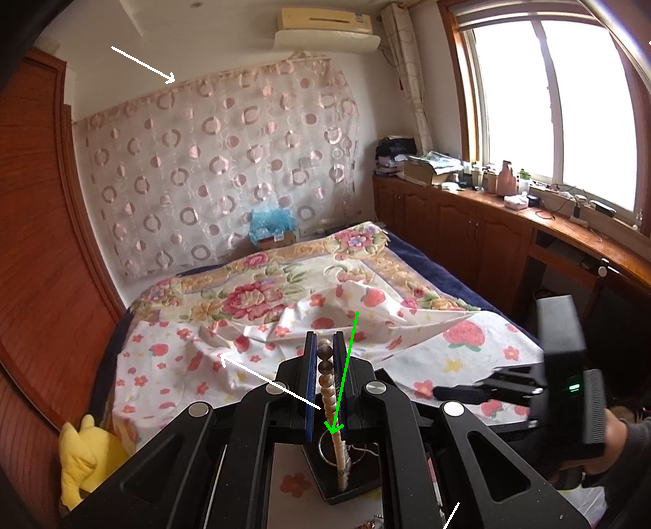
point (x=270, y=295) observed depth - 106 centimetres
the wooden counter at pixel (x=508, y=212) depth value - 103 centimetres
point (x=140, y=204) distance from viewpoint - 149 centimetres
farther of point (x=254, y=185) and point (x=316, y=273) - point (x=254, y=185)
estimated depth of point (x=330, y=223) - 216 centimetres
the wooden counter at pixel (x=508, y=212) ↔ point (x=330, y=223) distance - 147 centimetres
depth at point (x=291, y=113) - 165 centimetres
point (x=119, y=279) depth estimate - 163 centimetres
